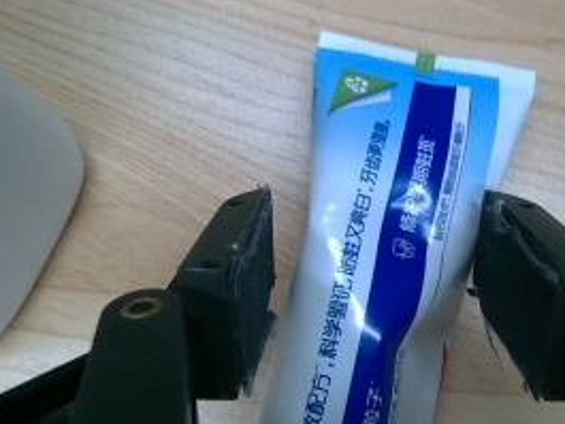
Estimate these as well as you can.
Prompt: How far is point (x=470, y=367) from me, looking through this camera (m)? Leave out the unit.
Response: 0.114

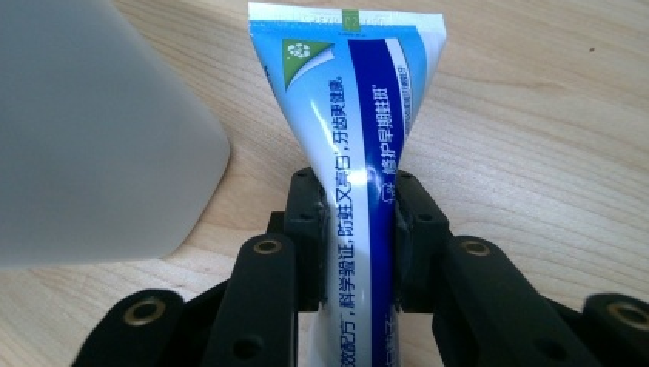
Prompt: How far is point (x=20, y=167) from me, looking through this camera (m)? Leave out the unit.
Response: 0.064

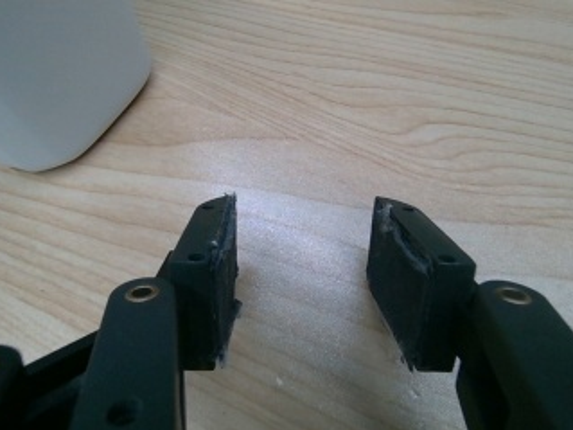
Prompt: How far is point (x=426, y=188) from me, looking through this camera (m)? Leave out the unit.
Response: 0.125

